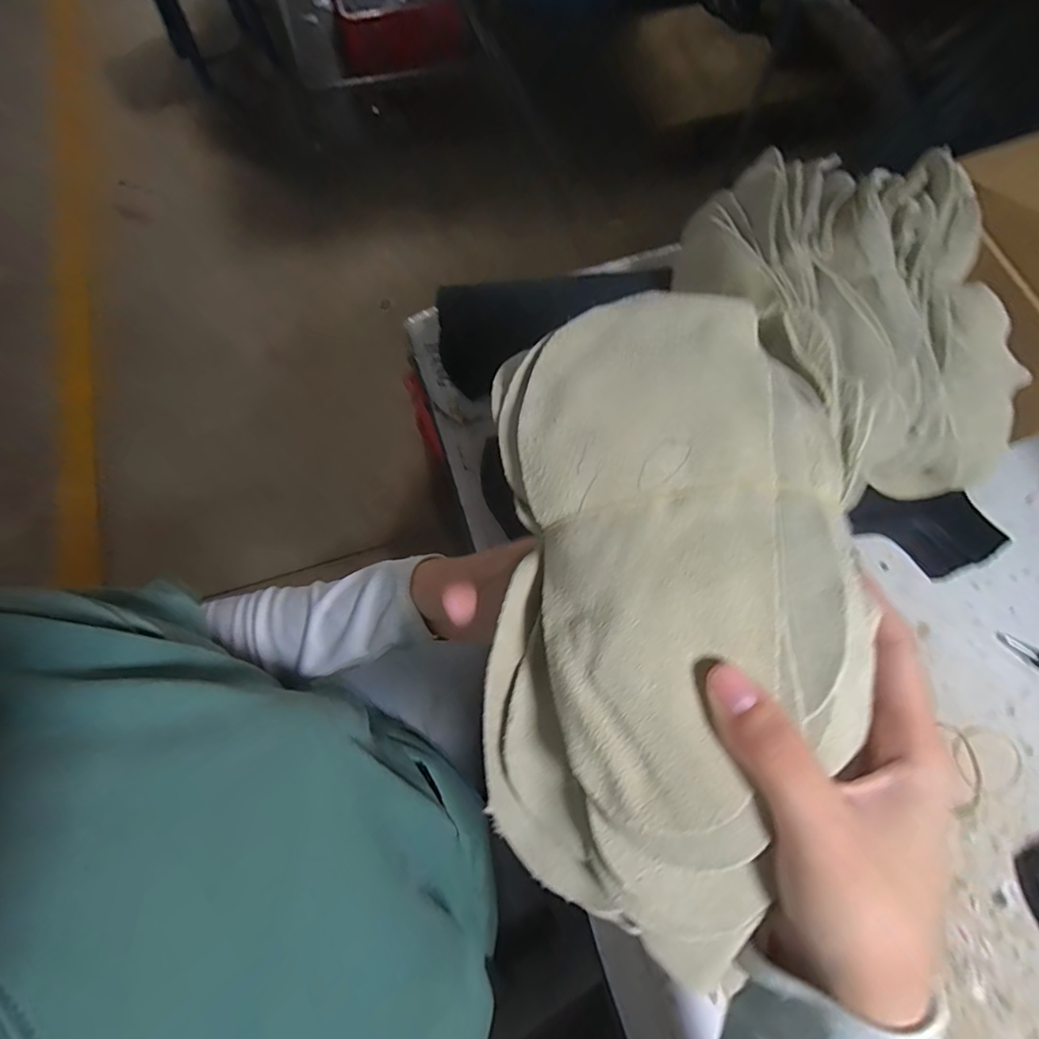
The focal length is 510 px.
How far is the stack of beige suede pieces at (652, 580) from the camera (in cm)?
19.4
